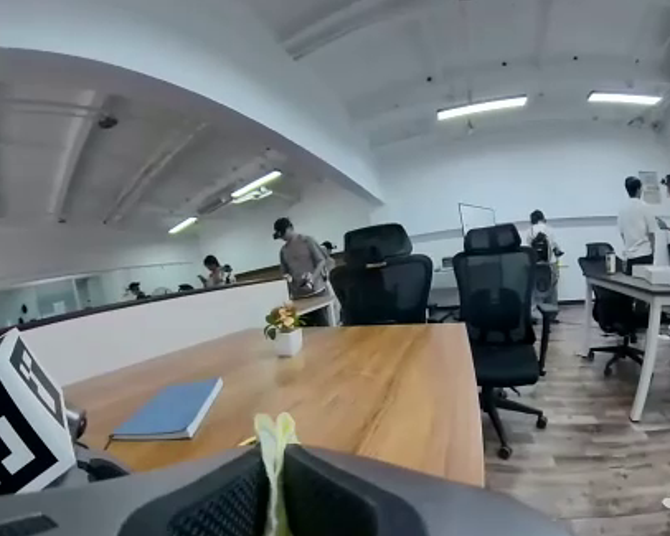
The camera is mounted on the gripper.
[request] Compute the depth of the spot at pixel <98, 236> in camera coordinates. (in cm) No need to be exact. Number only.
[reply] 408
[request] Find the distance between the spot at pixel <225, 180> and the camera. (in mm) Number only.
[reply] 5036
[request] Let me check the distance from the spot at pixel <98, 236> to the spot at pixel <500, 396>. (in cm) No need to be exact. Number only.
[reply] 702
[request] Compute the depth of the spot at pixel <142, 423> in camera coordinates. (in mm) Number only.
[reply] 277
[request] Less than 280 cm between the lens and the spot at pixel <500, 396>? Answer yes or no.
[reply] Yes.
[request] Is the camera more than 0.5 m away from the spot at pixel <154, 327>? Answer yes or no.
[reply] Yes.
